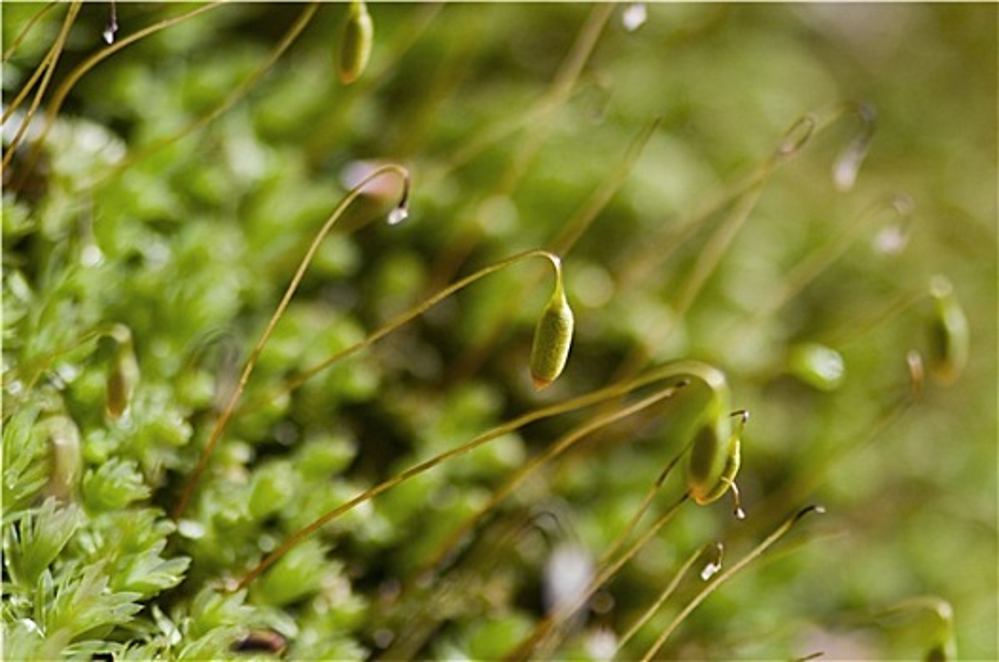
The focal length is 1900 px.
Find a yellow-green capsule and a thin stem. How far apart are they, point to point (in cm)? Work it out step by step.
Yellow-green capsule: pixel (716, 456), depth ≈ 5.0 cm
Thin stem: pixel (273, 324), depth ≈ 5.2 cm
Difference in the image plane ≈ 1.2 cm
Depth difference = 5.2 - 5.0 = 0.2 cm
Distance = sqrt(difference in the image plane^2 + depth difference^2) = sqrt(1.2^2 + 0.2^2) = 1.2 cm
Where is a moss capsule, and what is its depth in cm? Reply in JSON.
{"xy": [551, 339], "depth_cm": 5.1}
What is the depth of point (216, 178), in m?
0.065
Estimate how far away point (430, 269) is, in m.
0.071
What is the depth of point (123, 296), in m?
0.060
